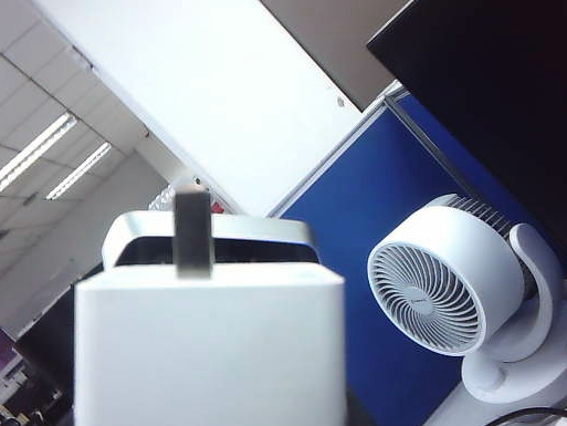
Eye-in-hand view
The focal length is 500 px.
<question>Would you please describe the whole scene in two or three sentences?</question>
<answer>The view is tilted and shows an indoor space that looks like an office, with a blurred white block and a dark grey prong close to the camera. A white fan stands at the right in front of a blue partition, with a large dark panel above it. Lit strip lights can be seen on the ceiling at the left.</answer>
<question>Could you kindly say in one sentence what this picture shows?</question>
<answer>It shows a tilted indoor view of a white fan by a blue partition, with a blurred white block with a dark prong in the foreground.</answer>
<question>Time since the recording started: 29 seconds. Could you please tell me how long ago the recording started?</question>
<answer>29 seconds ago</answer>
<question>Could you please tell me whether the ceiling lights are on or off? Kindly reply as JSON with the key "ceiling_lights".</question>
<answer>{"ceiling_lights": "on"}</answer>
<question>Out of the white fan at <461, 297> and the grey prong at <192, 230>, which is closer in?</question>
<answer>the grey prong</answer>
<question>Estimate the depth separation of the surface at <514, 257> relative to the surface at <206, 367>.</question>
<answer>21.8 inches</answer>
